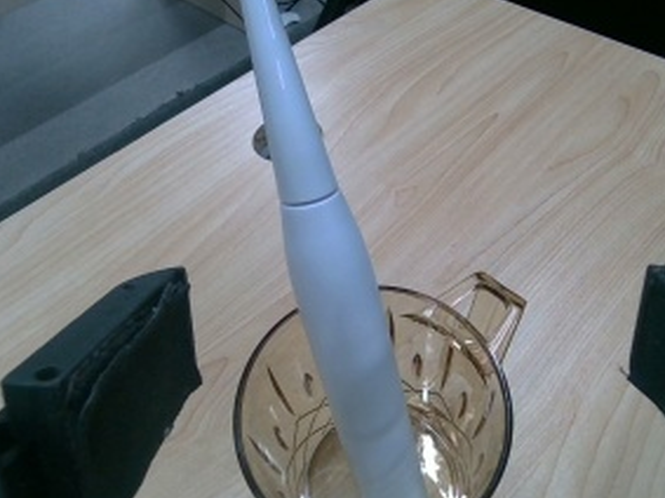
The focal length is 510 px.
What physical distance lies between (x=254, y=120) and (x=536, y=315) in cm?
23.9

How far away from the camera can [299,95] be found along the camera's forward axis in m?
0.124

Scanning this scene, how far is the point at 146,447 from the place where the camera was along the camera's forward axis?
78 millimetres

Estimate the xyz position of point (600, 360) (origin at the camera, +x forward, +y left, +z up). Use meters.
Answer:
(0.242, -0.132, -0.055)

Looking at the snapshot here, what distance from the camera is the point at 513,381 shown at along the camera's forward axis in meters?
0.240

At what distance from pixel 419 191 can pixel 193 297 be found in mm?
150

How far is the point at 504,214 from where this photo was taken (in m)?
0.303

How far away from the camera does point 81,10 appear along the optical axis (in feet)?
5.748

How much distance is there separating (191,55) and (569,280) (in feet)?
4.891

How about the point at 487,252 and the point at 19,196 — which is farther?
the point at 19,196

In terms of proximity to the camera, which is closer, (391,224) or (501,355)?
(501,355)

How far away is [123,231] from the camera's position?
32.5 cm

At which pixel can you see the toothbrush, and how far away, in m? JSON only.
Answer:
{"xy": [334, 271], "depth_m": 0.133}

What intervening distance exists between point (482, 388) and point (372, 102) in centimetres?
27.1

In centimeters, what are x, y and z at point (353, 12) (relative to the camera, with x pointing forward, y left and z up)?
(46.0, -2.0, 21.1)

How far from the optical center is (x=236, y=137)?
1.212 feet

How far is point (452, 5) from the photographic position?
0.453m

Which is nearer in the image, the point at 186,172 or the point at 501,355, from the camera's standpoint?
the point at 501,355
